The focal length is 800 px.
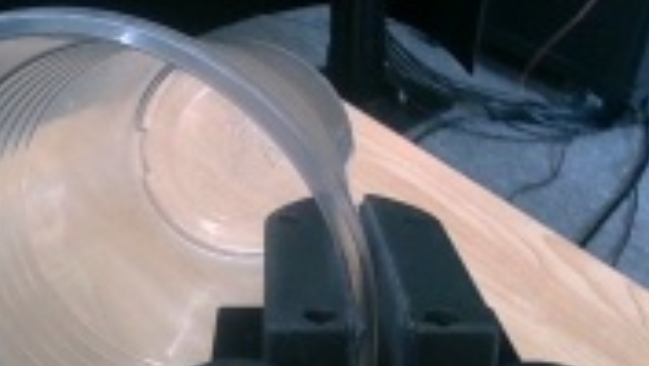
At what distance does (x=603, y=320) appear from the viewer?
44.9cm

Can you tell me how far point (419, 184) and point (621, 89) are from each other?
1.161 metres

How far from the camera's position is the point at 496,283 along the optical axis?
18.49 inches

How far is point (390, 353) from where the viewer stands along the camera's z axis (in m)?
0.084

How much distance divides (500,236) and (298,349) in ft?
1.440

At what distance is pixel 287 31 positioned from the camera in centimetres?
172.2

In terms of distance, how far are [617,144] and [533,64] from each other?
0.228 m

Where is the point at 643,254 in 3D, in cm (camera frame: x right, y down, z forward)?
(52.6, 12.1, 136.0)

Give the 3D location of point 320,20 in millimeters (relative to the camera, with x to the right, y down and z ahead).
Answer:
(-13, -349, 1744)

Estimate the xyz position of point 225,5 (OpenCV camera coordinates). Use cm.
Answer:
(-20.0, -35.0, 159.1)

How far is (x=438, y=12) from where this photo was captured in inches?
65.91

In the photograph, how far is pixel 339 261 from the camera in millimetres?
93

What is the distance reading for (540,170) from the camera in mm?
1548

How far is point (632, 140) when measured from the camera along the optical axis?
63.79 inches

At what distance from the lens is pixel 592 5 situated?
1.506 metres
